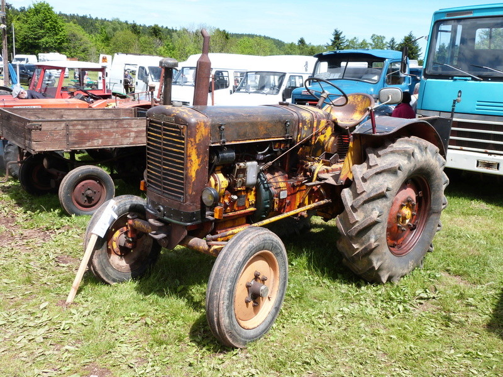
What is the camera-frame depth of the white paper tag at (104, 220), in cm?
354.3
